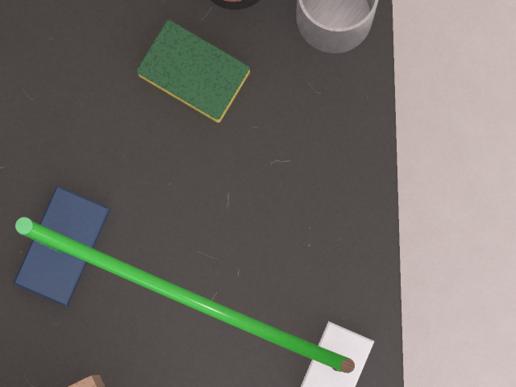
(1) What depth would a depth sensor at the camera report for the surface at x=443, y=230 in centimetres?
Solution: 262 cm
(2) quick q: the sponge located at x=193, y=71 under 76 cm from the cam?
Solution: no
(3) How far is the surface at x=397, y=37 from the surface at x=397, y=17 in centimetres?
Solution: 3 cm
(4) Checking: how far is the surface at x=76, y=277 from the sponge located at x=193, y=71 in centimetres?
Solution: 24 cm
(5) Find the depth of the surface at x=350, y=12. [centimetres]
Solution: 171 cm
(6) I'd like the distance from the camera to the surface at x=397, y=17. [centimetres]
Solution: 265 cm
